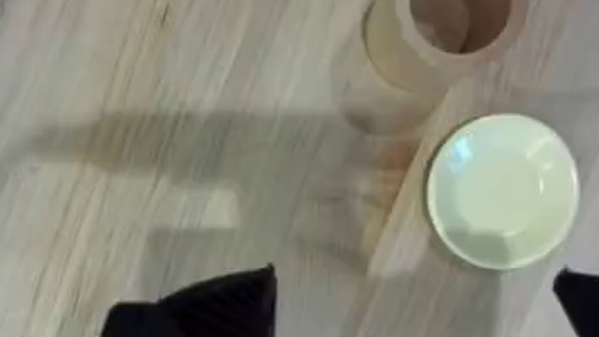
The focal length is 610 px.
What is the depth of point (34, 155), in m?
0.309
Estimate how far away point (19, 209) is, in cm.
31.1
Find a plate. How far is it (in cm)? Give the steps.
Pixel: (503, 181)
Edge pixels: (502, 115), (502, 268)
Span in pixels = 268 - 115 = 153 px
Real span ~ 7.9 cm
Depth = focal length * real span / span in pixels = 610 * 7.9 / 153 = 31.5 cm
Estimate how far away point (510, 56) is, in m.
0.320
